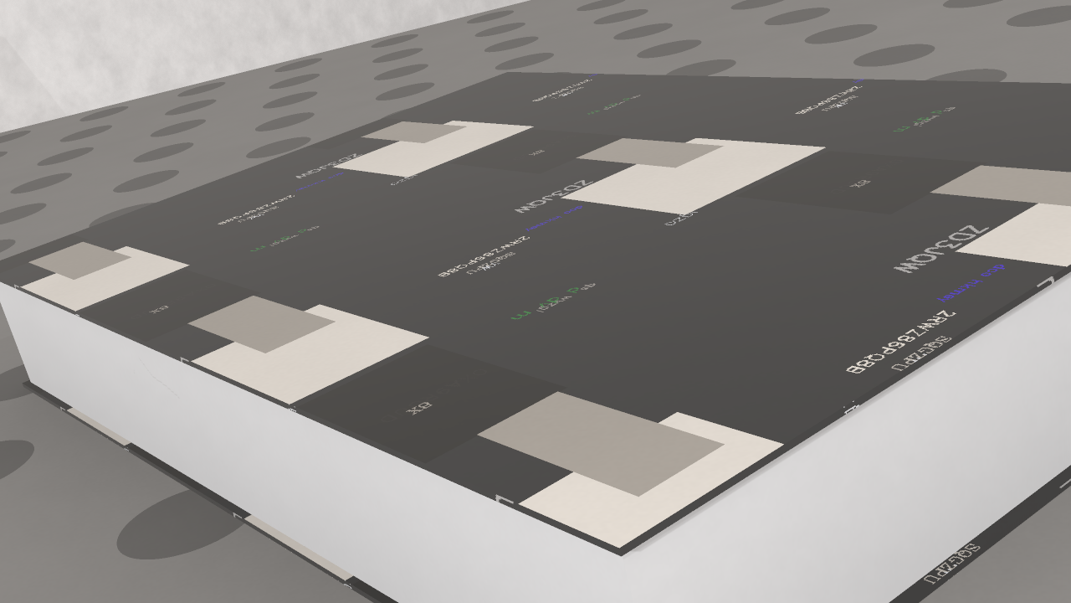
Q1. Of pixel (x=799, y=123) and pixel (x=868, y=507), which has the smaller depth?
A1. Pixel (x=868, y=507)

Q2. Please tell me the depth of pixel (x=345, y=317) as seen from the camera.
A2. About 8.9 in

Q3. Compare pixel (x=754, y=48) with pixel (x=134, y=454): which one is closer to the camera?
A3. Pixel (x=134, y=454)

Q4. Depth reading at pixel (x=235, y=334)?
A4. About 9.1 in

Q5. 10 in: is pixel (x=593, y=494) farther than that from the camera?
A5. No

